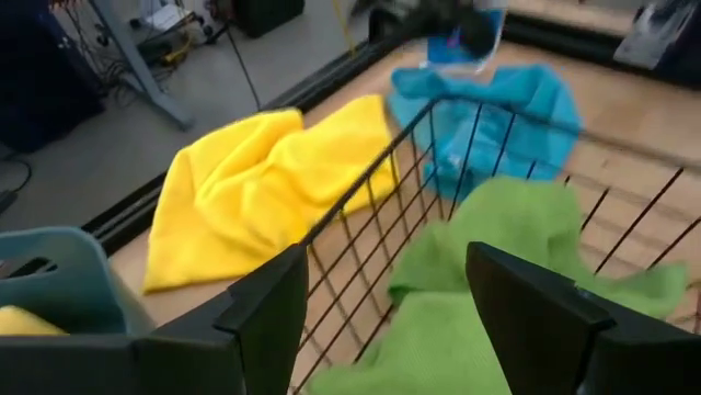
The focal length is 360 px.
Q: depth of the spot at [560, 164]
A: 364 mm
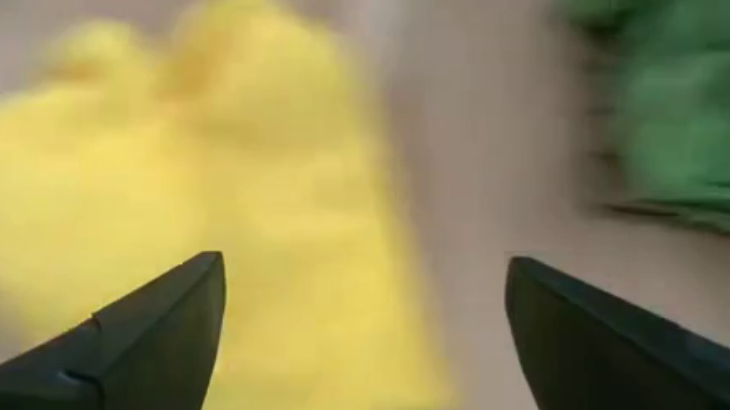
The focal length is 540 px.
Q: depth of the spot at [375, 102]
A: 265 mm
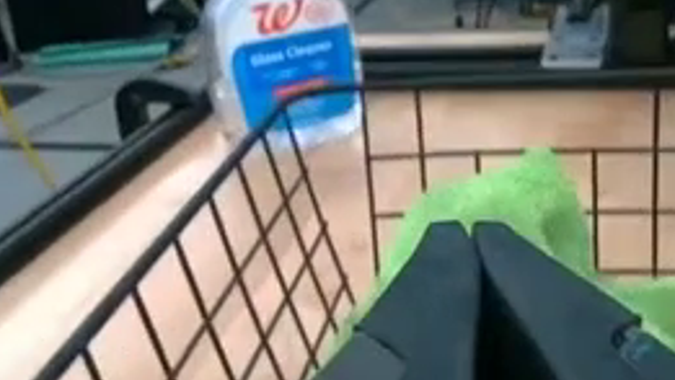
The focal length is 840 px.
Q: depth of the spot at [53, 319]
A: 492 mm
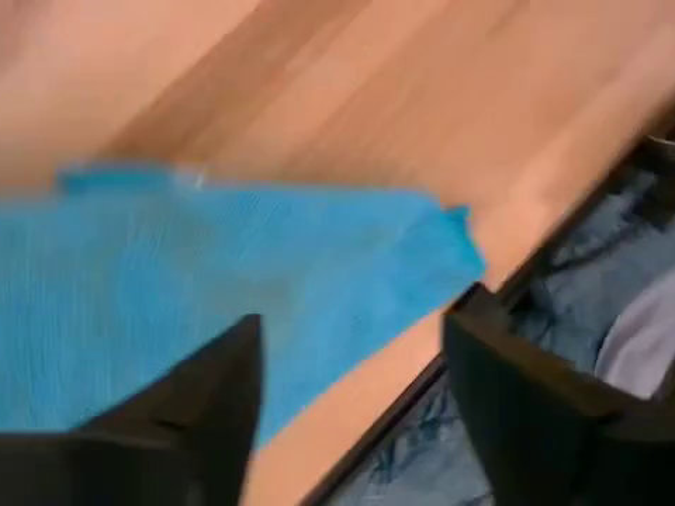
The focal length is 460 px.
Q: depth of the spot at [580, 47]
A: 289 mm
